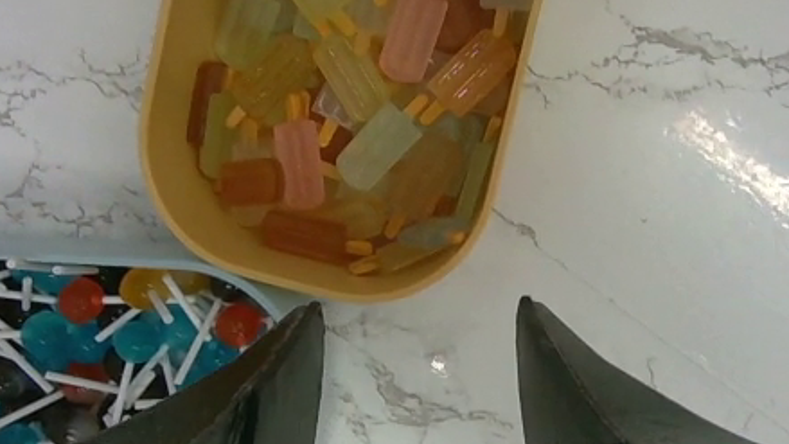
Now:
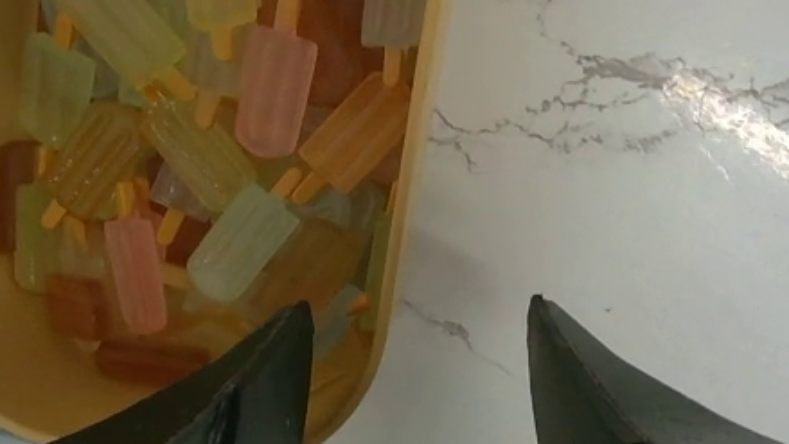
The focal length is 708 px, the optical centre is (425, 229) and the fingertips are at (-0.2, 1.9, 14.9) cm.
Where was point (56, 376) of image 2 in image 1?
[230, 238]
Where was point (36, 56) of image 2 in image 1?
out of view
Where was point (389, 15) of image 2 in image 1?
out of view
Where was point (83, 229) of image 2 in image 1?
[256, 129]
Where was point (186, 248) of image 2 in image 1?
[336, 149]
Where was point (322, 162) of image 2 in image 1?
[443, 93]
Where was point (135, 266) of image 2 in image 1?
[301, 159]
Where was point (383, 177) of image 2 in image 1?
[484, 109]
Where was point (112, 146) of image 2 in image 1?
[287, 67]
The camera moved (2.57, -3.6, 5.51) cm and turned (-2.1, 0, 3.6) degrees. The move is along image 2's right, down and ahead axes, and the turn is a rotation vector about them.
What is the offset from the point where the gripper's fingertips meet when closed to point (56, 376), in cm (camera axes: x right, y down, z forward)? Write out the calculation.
In image 1: (230, 238)
Lens distortion: small
Without the rotation = (230, 238) rotated by (2.1, 0, -3.6) degrees = (230, 224)
Parallax in x = 230 - 56 = 174 px
Pixels from centre = 230 - 425 = -195 px
Depth = (focal length * move right - pixels from centre * move ahead) / parallax = (708 * 2.57 - (-195) * 5.51) / 174 = (1819.56 - (-1074.45)) / 174 = 2894.01 / 174 = 16.6 cm
Right of the camera = (x - centre x) * depth / focal length = (56 - 425) * 16.6 / 708 = -8.7 cm
Down from the camera = (y - centre y) * depth / focal length = (376 - 229) * 16.6 / 708 = 3.4 cm
From the fingertips = (right, down, depth) - fingertips = (-8.7, 3.4, 16.6) - (-0.2, 1.9, 14.9) = (-8.5, 1.5, 1.7) cm
Between the fingers? no
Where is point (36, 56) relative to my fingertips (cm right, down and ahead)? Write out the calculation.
In image 1: out of view, so can't triangulate
Estimated depth: about 15.7 cm
Right of the camera = (x - centre x) * depth / focal length = (36 - 425) * 15.7 / 708 = -8.6 cm
Down from the camera = (y - centre y) * depth / focal length = (56 - 229) * 15.7 / 708 = -3.8 cm
From the fingertips = (right, down, depth) - fingertips = (-8.6, -3.8, 15.7) - (-0.2, 1.9, 14.9) = (-8.4, -5.7, 0.8) cm
Between the fingers? no
